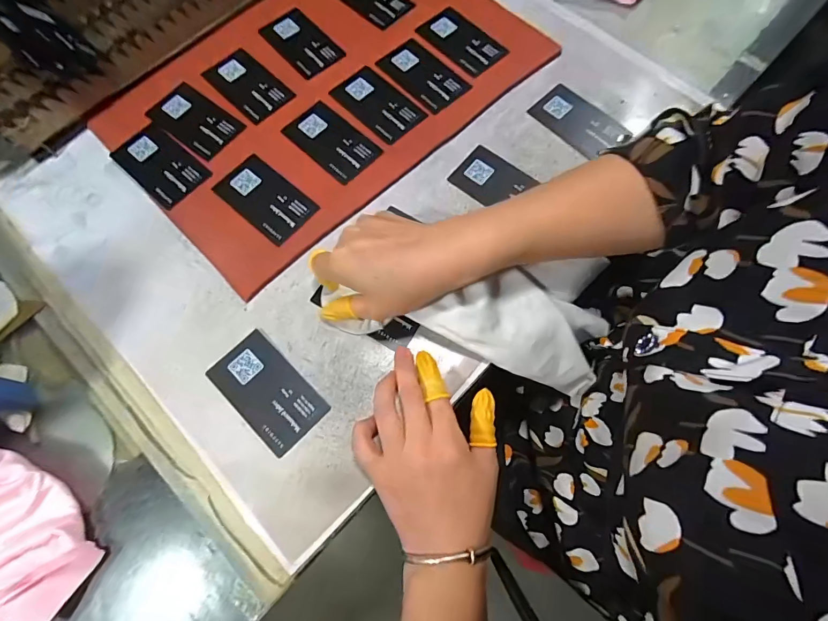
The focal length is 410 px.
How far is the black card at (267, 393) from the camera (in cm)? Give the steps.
Opposite edges: (230, 350), (305, 435)
Actual size ~ 8.5 cm
Size in pixels = sqrt((305 - 230)**2 + (435 - 350)**2) = 113 px
Depth = focal length * actual size / size in pixels = 410 * 8.5 / 113 = 30.8 cm
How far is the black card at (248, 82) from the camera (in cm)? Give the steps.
Opposite edges: (221, 61), (276, 111)
Actual size ~ 7.2 cm
Size in pixels = sqrt((276 - 221)**2 + (111 - 61)**2) = 74 px
Depth = focal length * actual size / size in pixels = 410 * 7.2 / 74 = 39.9 cm
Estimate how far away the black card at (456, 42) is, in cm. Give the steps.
Opposite edges: (433, 17), (493, 65)
Actual size ~ 7.6 cm
Size in pixels = sqrt((493 - 433)**2 + (65 - 17)**2) = 77 px
Depth = focal length * actual size / size in pixels = 410 * 7.6 / 77 = 40.5 cm
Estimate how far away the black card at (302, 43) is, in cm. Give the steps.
Opposite edges: (277, 18), (328, 68)
Actual size ~ 7.1 cm
Size in pixels = sqrt((328 - 277)**2 + (68 - 18)**2) = 71 px
Depth = focal length * actual size / size in pixels = 410 * 7.1 / 71 = 41.0 cm
